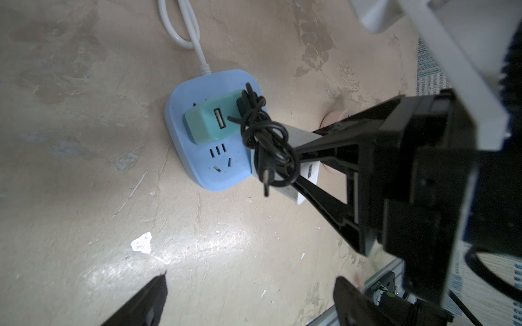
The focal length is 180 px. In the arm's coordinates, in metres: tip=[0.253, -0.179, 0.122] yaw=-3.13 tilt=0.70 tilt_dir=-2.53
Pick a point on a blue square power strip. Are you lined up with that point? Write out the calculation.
Blue square power strip: pixel (216, 163)
Going straight down, the gripper lands at: (191, 203)
Gap right in the picture ≈ 0.017 m
Gap up in the picture ≈ 0.039 m
Picture right, in the arm's axes = (cos(yaw), sin(yaw)) = (cos(-3.13), sin(-3.13)) = (-1.000, -0.012)
Picture up, in the arm's axes = (-sin(yaw), cos(yaw)) = (0.012, -1.000)
Move = gap right × picture right + gap up × picture up = 0.017 × (-1.000, -0.012) + 0.039 × (0.012, -1.000) = (-0.017, -0.039) m
New position = tip + move = (0.253, -0.179) + (-0.017, -0.039) = (0.236, -0.218) m
Distance to move = √((-0.017)² + (-0.039)²) = 0.043 m
Lined up (within 0.02 m)? 0.043 ≥ 0.02, so no
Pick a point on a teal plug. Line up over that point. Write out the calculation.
Teal plug: pixel (209, 125)
Going straight down, the gripper lands at: (191, 203)
Gap right in the picture ≈ 0.001 m
Gap up in the picture ≈ 0.070 m
Picture right, in the arm's axes = (cos(yaw), sin(yaw)) = (cos(-3.13), sin(-3.13)) = (-1.000, -0.012)
Picture up, in the arm's axes = (-sin(yaw), cos(yaw)) = (0.012, -1.000)
Move = gap right × picture right + gap up × picture up = 0.001 × (-1.000, -0.012) + 0.070 × (0.012, -1.000) = (0.000, -0.070) m
New position = tip + move = (0.253, -0.179) + (0.000, -0.070) = (0.253, -0.249) m
Distance to move = √(0.000² + (-0.070)²) = 0.070 m
Lined up to begin with (within 0.02 m)? 0.070 ≥ 0.02, so no
